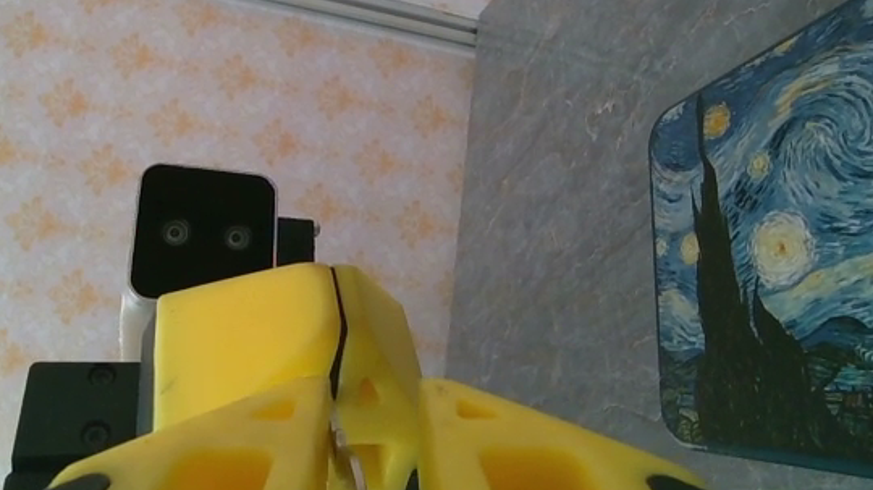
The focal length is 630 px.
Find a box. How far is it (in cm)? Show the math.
Location: (773, 272)
Edges: (767, 49), (767, 460)
Span in pixels = 460 - 49 = 411 px
Real span ~ 12.8 cm
Depth = focal length * real span / span in pixels = 630 * 12.8 / 411 = 19.6 cm
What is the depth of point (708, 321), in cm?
21.5
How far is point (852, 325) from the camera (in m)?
0.165
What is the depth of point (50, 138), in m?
0.712
